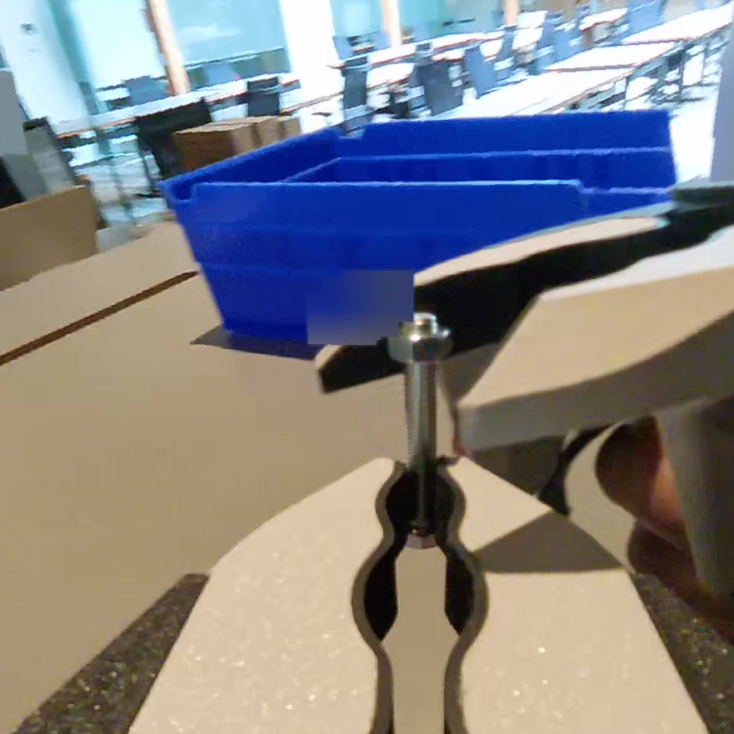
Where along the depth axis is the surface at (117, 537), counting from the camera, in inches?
12.1 in

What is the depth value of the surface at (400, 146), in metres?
0.612 m

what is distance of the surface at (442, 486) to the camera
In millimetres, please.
118 mm

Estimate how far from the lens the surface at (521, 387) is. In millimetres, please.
87 mm

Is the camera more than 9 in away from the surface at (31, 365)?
Yes

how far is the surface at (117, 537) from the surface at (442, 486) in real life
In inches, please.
9.3 in

